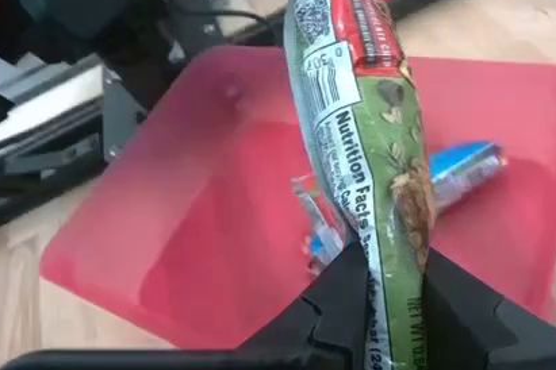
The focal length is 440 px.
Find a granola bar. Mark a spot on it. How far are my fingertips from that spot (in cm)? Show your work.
Where the fingertips would meet: pixel (385, 257), depth ≈ 10.9 cm
Granola bar: pixel (363, 115), depth ≈ 9.5 cm
Ahead = object depth − fingertip depth = 9.5 − 10.9 = -1.4 cm
Right of the fingertips ≈ -0.6 cm
Down from the fingertips ≈ -3.3 cm
Distance = √(ahead² + right² + down²) = √((-1.4)² + (-0.6)² + (-3.3)²) = 3.6 cm
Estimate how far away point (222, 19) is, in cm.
43.4
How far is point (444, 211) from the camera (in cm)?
26.2
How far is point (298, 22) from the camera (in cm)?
10.7
